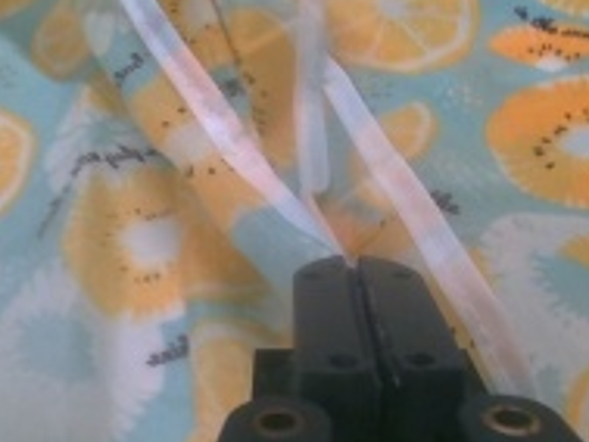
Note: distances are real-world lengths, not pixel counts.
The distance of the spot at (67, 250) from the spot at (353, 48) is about 9.5 cm.
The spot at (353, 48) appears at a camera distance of 19.3 cm.
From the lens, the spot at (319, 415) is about 7.3 cm away.
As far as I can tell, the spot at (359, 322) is 9.1 cm from the camera.
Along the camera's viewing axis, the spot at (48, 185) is 18.3 cm out.
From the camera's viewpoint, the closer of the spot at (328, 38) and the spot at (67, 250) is the spot at (67, 250).
